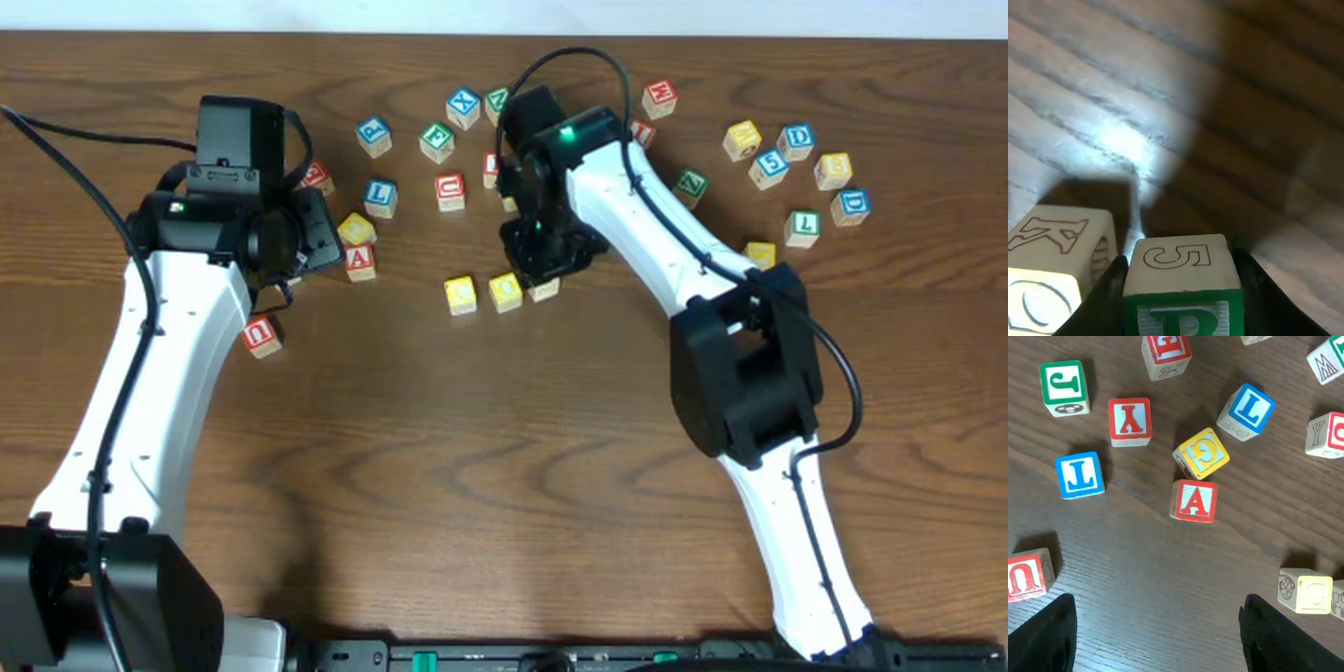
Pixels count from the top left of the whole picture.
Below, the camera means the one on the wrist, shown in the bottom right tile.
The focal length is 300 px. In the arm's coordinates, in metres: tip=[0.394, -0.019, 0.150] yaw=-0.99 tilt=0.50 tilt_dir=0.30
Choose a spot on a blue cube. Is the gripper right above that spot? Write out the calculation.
Blue cube: pixel (1080, 474)
Spot straight below the gripper: (1127, 548)
Gap right in the picture ≈ -0.036 m
Gap up in the picture ≈ 0.057 m
Picture right, in the arm's axes = (cos(yaw), sin(yaw)) = (cos(-0.99), sin(-0.99)) = (0.549, -0.836)
Picture up, in the arm's axes = (-sin(yaw), cos(yaw)) = (0.836, 0.549)
Move = gap right · picture right + gap up · picture up = -0.036 · (0.549, -0.836) + 0.057 · (0.836, 0.549) = (0.028, 0.061) m
Target = tip + move = (0.394, -0.019) + (0.028, 0.061) = (0.422, 0.042) m
Distance to move = √(0.028² + 0.061²) = 0.067 m
Lined up (within 0.02 m)? 0.067 ≥ 0.02, so no
